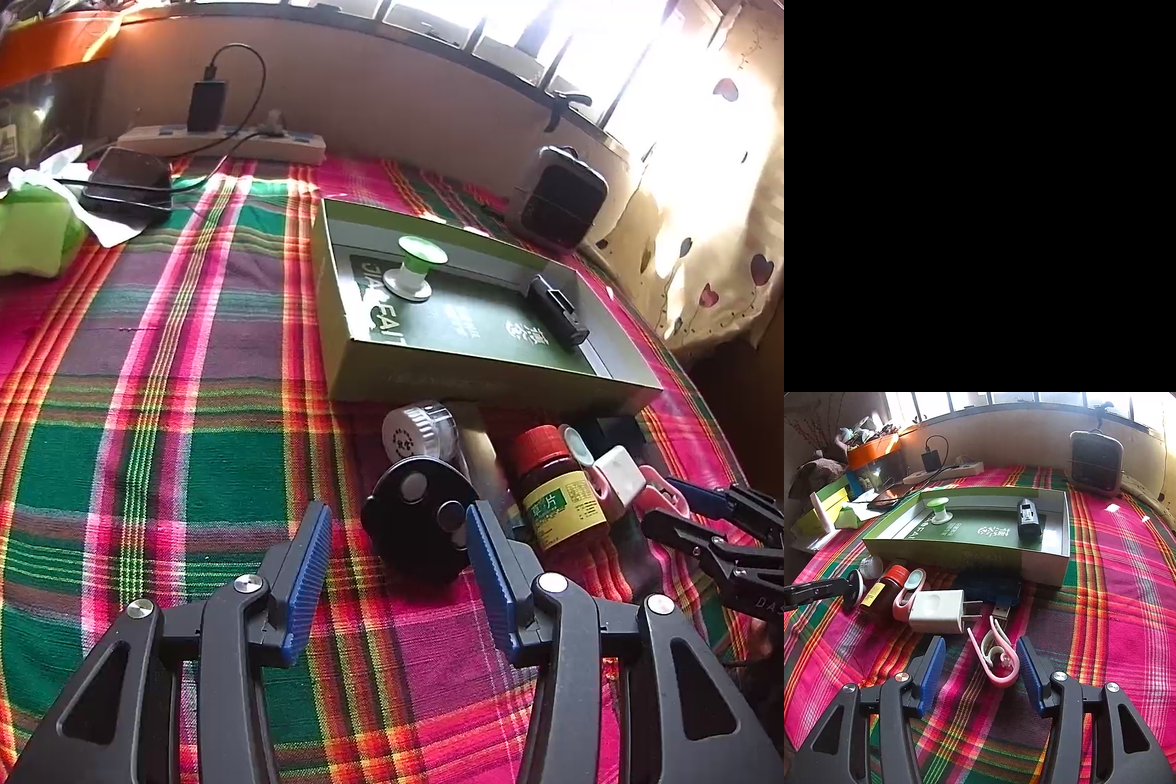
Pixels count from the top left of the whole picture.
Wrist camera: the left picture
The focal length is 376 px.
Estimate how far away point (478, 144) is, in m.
0.478
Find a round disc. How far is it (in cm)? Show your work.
Pixel: (418, 519)
Edge pixels: (408, 579), (427, 455)
Apparent size = √((427 − 408)² + (579 − 455)²) = 125 px
True size ≈ 4.5 cm
Depth = focal length × true size / apparent size = 376 × 4.5 / 125 = 13.5 cm
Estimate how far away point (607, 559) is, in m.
0.162
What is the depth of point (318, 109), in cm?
39.9
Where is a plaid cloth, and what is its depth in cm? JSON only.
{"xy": [152, 427], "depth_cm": 12.6}
